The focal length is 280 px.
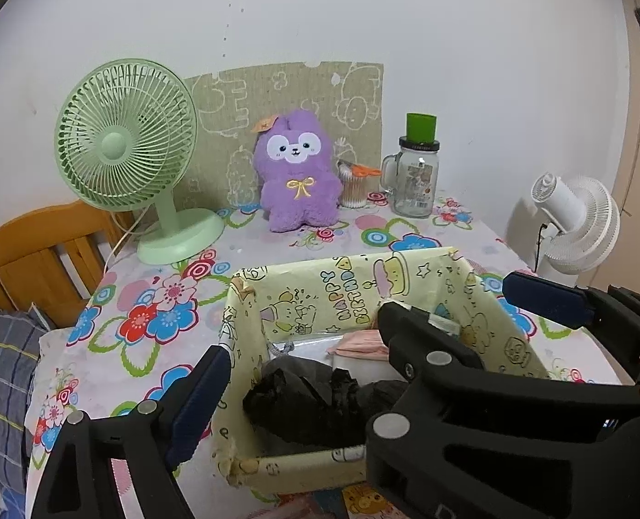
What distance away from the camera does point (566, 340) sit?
0.773 feet

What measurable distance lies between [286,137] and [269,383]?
15.92 inches

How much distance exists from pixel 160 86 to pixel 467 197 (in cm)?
69.3

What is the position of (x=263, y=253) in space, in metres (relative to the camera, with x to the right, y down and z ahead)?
(-0.084, -0.009, 0.417)

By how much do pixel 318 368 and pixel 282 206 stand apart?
296mm

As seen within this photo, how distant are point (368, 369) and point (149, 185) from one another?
34.4 cm

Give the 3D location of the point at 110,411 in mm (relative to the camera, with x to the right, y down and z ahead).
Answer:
(-219, 152, 198)

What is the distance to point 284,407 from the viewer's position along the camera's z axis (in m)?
0.143

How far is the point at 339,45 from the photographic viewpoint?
0.419 meters

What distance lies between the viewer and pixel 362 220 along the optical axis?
1.585 ft

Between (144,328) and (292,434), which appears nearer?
(292,434)

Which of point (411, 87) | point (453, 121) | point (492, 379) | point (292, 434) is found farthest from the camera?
point (453, 121)

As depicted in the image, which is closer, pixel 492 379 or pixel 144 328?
pixel 492 379

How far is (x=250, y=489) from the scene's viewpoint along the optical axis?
0.512 feet

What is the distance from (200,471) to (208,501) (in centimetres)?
2.7

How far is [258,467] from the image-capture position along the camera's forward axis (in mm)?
97

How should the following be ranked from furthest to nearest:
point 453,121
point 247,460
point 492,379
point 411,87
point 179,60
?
point 453,121, point 411,87, point 179,60, point 247,460, point 492,379

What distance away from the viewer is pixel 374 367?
18.7 cm

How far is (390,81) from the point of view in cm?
47.1

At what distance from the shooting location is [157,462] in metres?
0.049

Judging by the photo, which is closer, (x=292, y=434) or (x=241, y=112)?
(x=292, y=434)

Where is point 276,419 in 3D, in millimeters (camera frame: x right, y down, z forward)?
(-25, 90, 141)

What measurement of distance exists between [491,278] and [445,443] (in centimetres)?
36.6
